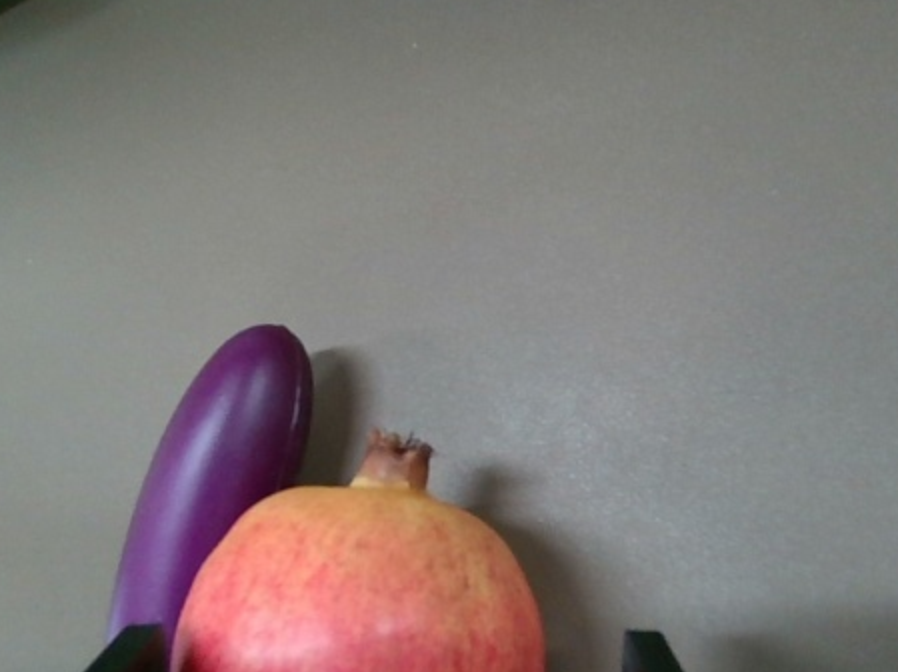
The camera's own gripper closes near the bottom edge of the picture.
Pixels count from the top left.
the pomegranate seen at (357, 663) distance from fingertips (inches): 1.2
